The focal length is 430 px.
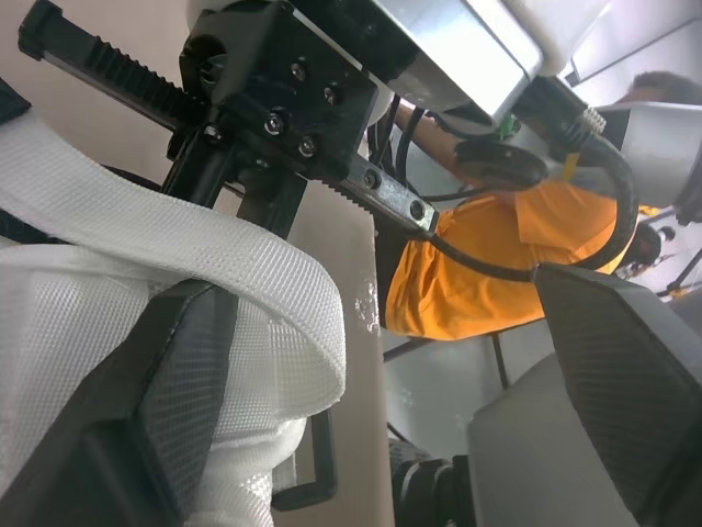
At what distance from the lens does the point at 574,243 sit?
2.806 feet

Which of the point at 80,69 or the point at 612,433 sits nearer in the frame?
the point at 612,433

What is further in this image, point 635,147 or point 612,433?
point 635,147

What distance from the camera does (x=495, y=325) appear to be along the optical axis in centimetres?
93.4

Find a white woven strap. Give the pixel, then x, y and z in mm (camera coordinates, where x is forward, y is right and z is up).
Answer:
(221, 253), at (91, -28, 2)

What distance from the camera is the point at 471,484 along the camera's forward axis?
0.914 feet

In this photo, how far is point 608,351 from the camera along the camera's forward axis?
72 millimetres

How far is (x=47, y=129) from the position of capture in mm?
90

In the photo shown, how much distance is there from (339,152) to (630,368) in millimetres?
73

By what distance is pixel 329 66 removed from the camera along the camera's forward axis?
98 millimetres

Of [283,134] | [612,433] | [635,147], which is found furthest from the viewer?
[635,147]

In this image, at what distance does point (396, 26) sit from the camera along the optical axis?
0.081m

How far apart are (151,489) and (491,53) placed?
0.302ft

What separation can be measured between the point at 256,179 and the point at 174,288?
0.044 metres

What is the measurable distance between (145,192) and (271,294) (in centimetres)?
3.5

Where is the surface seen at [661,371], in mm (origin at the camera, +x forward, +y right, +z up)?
(61, 44, -16)

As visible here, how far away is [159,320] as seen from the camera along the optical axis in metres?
0.069

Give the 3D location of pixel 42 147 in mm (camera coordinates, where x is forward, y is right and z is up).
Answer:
(88, -63, 23)
